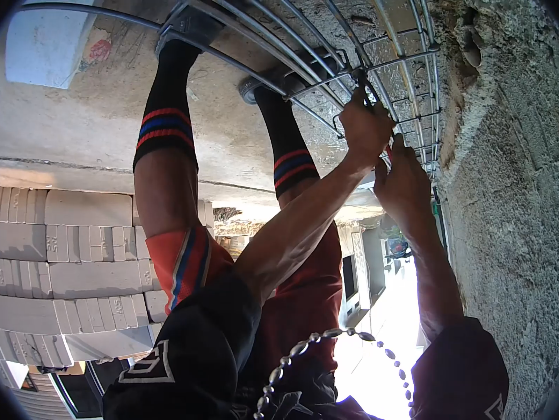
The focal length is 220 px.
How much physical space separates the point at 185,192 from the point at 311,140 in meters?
0.728

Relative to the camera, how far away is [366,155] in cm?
25.6

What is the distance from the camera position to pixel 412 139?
2.939 feet

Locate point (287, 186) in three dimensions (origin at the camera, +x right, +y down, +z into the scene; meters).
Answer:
(0.016, -0.047, 0.427)

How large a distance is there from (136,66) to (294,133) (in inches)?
15.71

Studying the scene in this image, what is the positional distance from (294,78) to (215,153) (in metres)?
0.543

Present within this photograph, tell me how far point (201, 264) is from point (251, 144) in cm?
70.3

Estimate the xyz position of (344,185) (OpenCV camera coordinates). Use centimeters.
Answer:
(8.0, -3.0, 25.7)

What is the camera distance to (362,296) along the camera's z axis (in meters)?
6.205

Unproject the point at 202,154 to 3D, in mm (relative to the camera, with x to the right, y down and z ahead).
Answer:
(-321, -231, 841)

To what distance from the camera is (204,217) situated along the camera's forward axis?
150.7 cm

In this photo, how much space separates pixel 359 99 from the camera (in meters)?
0.278

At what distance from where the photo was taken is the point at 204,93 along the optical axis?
1.562ft

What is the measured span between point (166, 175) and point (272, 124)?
0.318m

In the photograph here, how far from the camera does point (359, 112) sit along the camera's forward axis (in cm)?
26.0

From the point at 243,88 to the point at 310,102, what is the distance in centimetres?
22.6

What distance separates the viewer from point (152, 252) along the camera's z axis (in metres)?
0.212

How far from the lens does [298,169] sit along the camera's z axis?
0.417 metres
